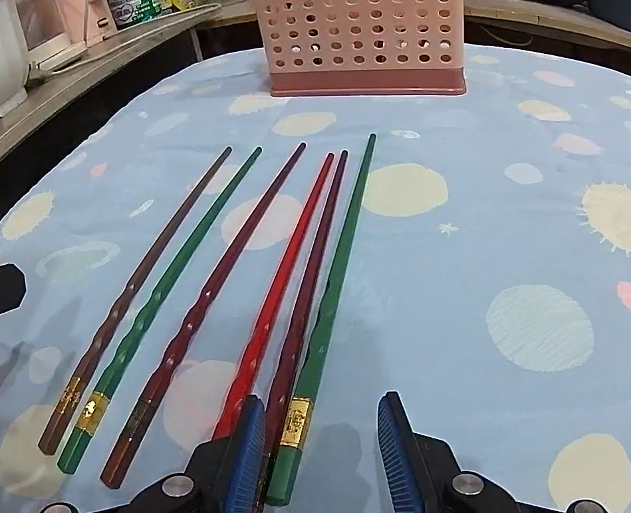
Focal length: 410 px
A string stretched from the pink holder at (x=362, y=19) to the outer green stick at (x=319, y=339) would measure 28.1 centimetres.
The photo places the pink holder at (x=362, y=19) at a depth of 31.0 centimetres.
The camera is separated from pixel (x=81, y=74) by 43.6 centimetres.
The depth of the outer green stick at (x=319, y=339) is 16.4 centimetres.
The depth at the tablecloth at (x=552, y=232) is 19.2 centimetres.
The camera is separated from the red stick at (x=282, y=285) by 19.2 centimetres.
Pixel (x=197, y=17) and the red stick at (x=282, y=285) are 62.4 centimetres apart.
